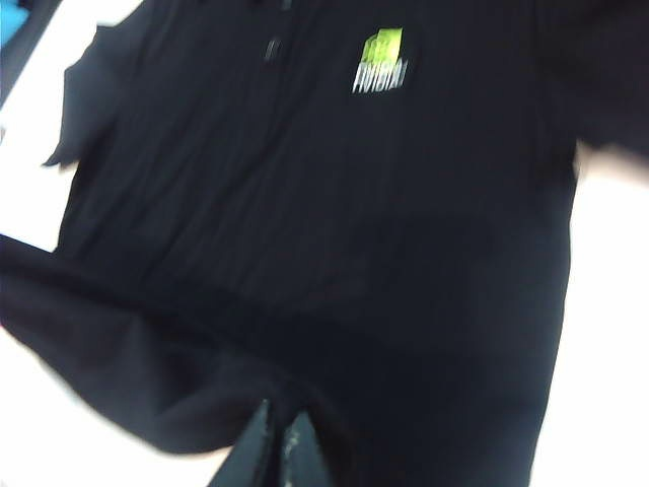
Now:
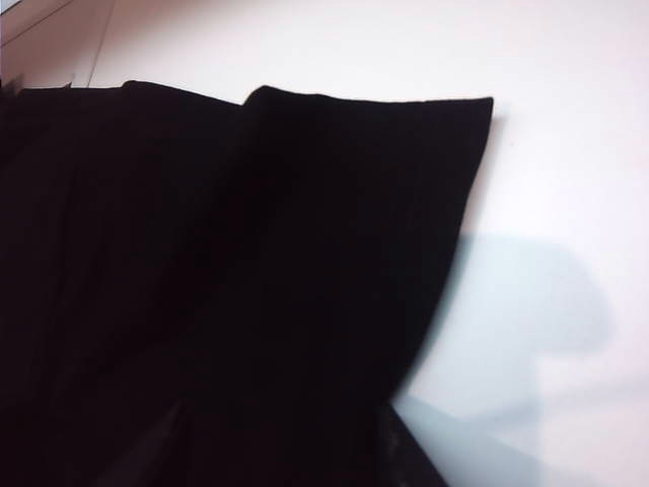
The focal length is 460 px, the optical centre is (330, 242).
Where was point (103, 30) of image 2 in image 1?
out of view
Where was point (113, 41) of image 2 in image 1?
out of view
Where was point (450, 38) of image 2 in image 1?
out of view
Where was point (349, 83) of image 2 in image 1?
out of view
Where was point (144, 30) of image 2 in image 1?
out of view
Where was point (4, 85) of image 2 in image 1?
out of view
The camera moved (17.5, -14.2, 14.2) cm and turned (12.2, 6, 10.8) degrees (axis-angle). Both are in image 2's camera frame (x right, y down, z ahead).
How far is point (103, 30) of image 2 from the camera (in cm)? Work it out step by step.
In image 1: out of view, so can't triangulate
Depth ≈ 24.9 cm
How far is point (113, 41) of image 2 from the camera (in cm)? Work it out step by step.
In image 1: out of view, so can't triangulate
Depth ≈ 24.0 cm
